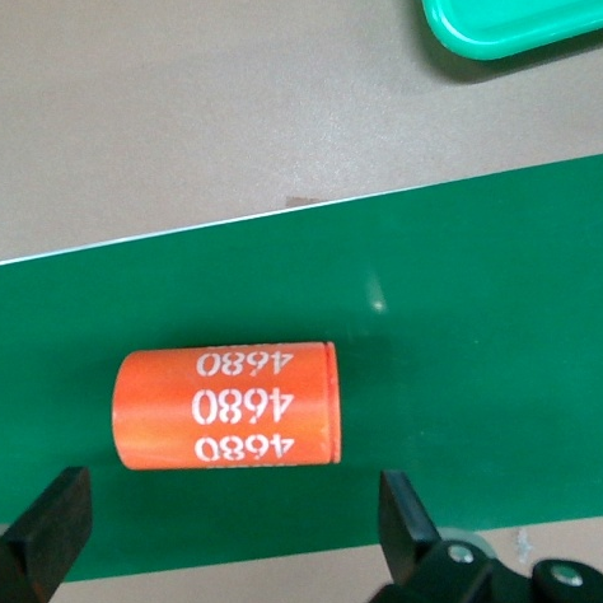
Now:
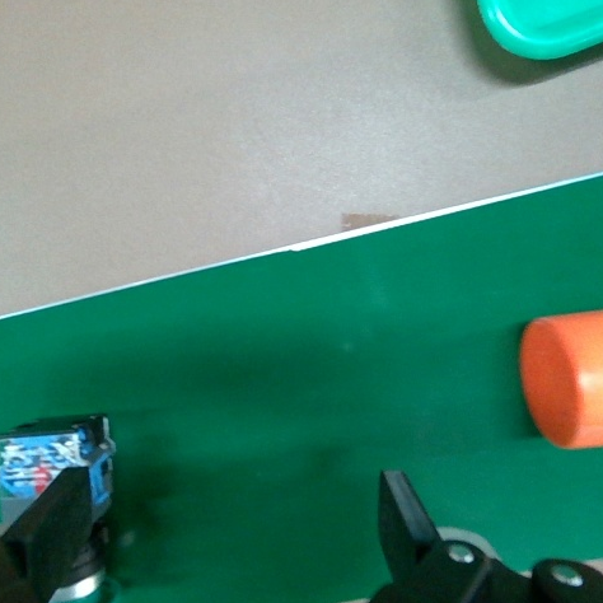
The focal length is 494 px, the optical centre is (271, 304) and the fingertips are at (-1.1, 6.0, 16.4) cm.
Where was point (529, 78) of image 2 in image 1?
[472, 77]
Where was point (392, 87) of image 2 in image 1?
[341, 76]
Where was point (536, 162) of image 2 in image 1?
[474, 159]
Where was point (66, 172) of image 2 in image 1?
[21, 138]
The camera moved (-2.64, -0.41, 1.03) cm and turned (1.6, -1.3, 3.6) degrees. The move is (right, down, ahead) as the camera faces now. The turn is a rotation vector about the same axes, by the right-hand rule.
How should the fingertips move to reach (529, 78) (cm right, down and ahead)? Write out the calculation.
Same point in image 1: (472, 77)
Lens distortion: small
Corrected for the turn = (472, 77) rotated by (-1.6, 1.3, -3.6) degrees = (468, 79)
Shift in x = 468 - 529 = -61 px
Pixels from centre = 468 - 271 = 197 px
Depth = (focal length * move right - pixels from centre * move ahead) / shift = (494 * (-2.64) - 197 * 1.03) / (-61) = (-1304.16 - 202.91) / (-61) = -1507.07 / (-61) = 24.7 cm
Right of the camera ≈ 13.1 cm
Down from the camera ≈ -11.4 cm
Offset = (right, down, depth) - fingertips = (13.1, -11.4, 24.7) - (-1.1, 6.0, 16.4) = (14.2, -17.4, 8.3) cm
Is that point where the fingertips would close? no
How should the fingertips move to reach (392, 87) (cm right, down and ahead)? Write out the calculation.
Same point in image 1: (341, 76)
Lens distortion: small
Corrected for the turn = (341, 76) rotated by (-1.6, 1.3, -3.6) degrees = (338, 88)
Shift in x = 338 - 392 = -54 px
Pixels from centre = 338 - 271 = 67 px
Depth = (focal length * move right - pixels from centre * move ahead) / shift = (494 * (-2.64) - 67 * 1.03) / (-54) = (-1304.16 - 69.01) / (-54) = -1373.17 / (-54) = 25.4 cm
Right of the camera ≈ 6.3 cm
Down from the camera ≈ -11.3 cm
Offset = (right, down, depth) - fingertips = (6.3, -11.3, 25.4) - (-1.1, 6.0, 16.4) = (7.4, -17.3, 9.0) cm
Is that point where the fingertips would close? no
